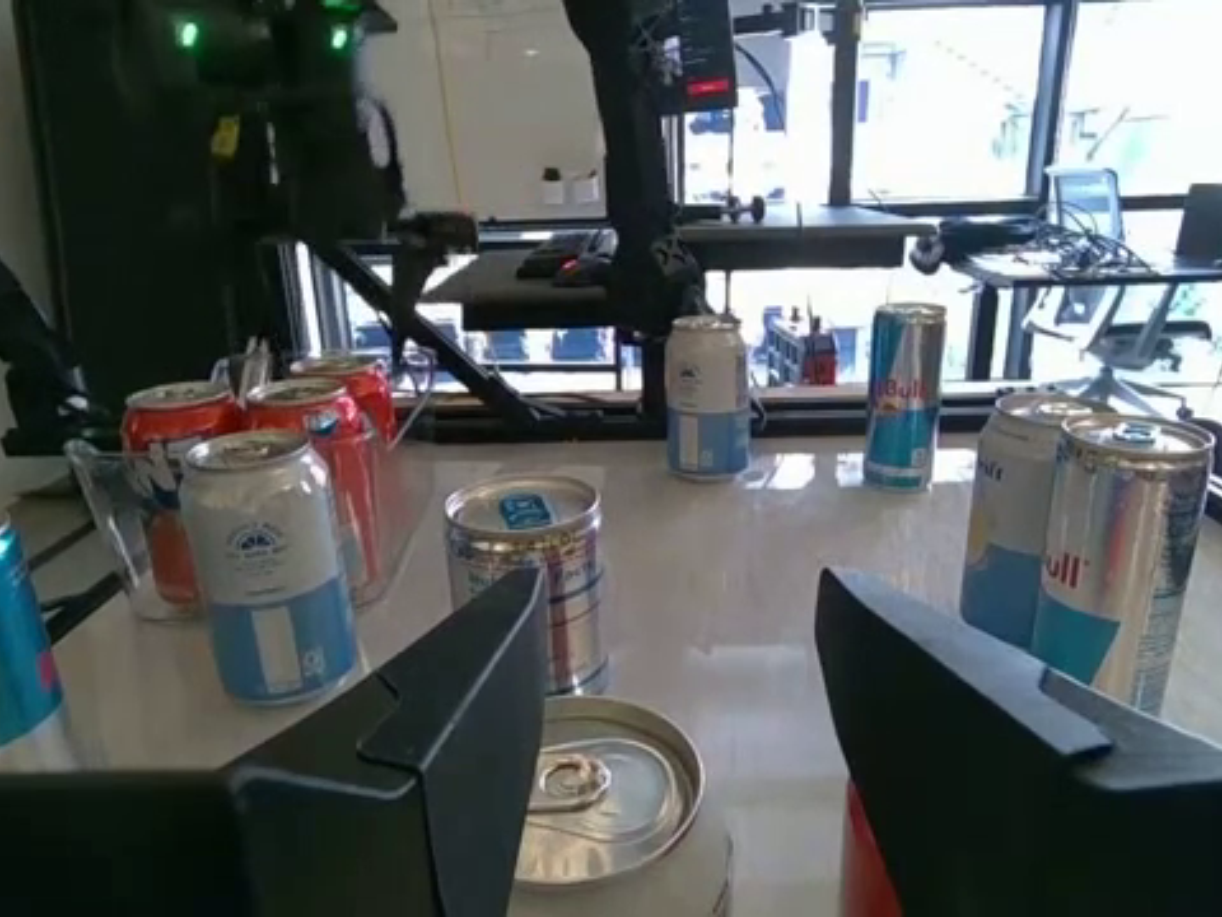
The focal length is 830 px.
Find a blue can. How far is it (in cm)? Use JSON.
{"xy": [910, 327], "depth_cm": 59.0}
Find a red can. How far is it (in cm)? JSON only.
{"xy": [184, 411], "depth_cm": 44.0}
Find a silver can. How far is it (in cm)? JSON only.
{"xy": [525, 520], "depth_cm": 26.6}
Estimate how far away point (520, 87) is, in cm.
307.0
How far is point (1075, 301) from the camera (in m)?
3.437
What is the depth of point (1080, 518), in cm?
32.6
